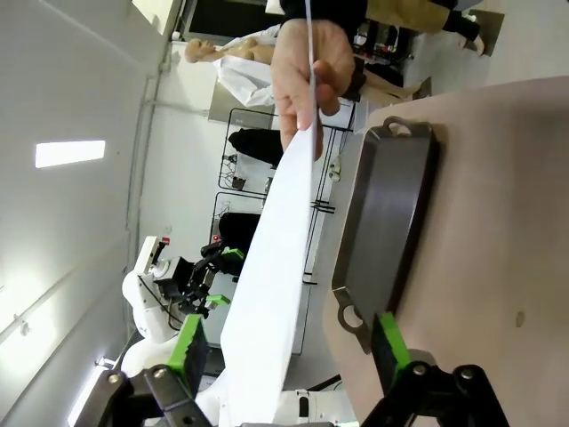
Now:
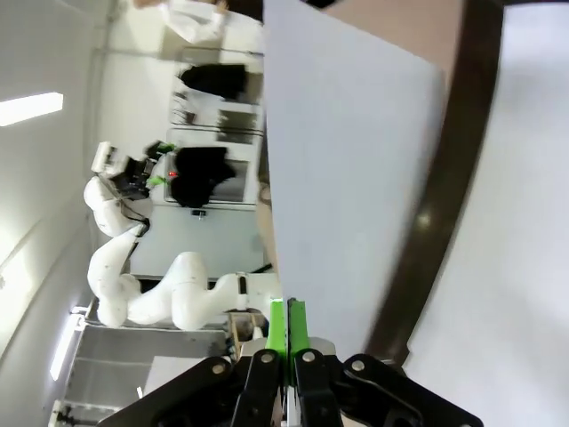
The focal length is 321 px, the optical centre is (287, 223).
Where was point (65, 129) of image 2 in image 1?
[108, 180]
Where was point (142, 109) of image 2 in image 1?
[189, 169]
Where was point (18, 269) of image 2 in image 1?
[44, 317]
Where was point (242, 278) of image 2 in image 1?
[303, 399]
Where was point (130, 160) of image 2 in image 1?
[181, 261]
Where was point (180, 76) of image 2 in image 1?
[229, 139]
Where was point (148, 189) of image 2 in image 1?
[208, 310]
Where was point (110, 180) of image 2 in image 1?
[156, 283]
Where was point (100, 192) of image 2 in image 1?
[143, 297]
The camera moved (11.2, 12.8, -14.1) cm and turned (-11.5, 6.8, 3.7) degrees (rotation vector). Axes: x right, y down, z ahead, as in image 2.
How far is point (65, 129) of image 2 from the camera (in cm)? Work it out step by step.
Same point in image 1: (108, 180)
Lens distortion: too large to triangulate
Estimated depth ~ 296.5 cm
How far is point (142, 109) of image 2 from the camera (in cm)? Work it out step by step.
Same point in image 1: (189, 169)
Lens distortion: too large to triangulate
Estimated depth ~ 389.9 cm
